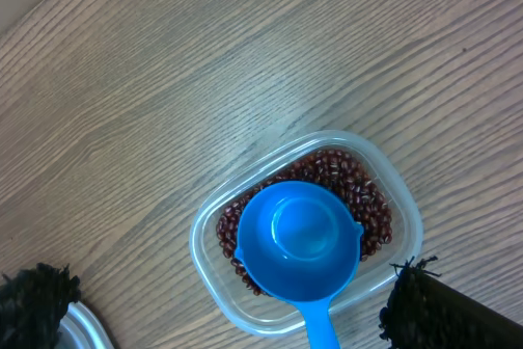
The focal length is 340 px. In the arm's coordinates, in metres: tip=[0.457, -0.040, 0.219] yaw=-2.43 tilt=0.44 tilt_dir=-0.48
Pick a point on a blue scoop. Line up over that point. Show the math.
Blue scoop: pixel (299, 230)
Spot straight below the gripper: (270, 201)
Offset right in the image ≈ 0.022 m
Offset up in the image ≈ -0.025 m
Image right, in the arm's axes = (cos(yaw), sin(yaw)) = (cos(-2.43), sin(-2.43)) = (-0.757, -0.653)
Image up, in the arm's axes = (-sin(yaw), cos(yaw)) = (0.653, -0.757)
Move = offset right × image right + offset up × image up = 0.022 × (-0.757, -0.653) + (-0.025) × (0.653, -0.757) = (-0.033, 0.005) m
Goal = tip + move = (0.457, -0.040) + (-0.033, 0.005) = (0.424, -0.035) m
Length of the move = √((-0.033)² + 0.005²) = 0.033 m
Lined up already (within 0.02 m)? 0.033 ≥ 0.02, so no
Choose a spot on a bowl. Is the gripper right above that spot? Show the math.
Bowl: pixel (264, 316)
Spot straight below the gripper: (270, 201)
Offset right in the image ≈ -0.004 m
Offset up in the image ≈ -0.089 m
Image right, in the arm's axes = (cos(yaw), sin(yaw)) = (cos(-2.43), sin(-2.43)) = (-0.757, -0.653)
Image up, in the arm's axes = (-sin(yaw), cos(yaw)) = (0.653, -0.757)
Move = offset right × image right + offset up × image up = -0.004 × (-0.757, -0.653) + (-0.089) × (0.653, -0.757) = (-0.055, 0.070) m
Goal = tip + move = (0.457, -0.040) + (-0.055, 0.070) = (0.402, 0.030) m
Length of the move = √((-0.055)² + 0.070²) = 0.089 m
Lined up (within 0.02 m)? 0.089 ≥ 0.02, so no
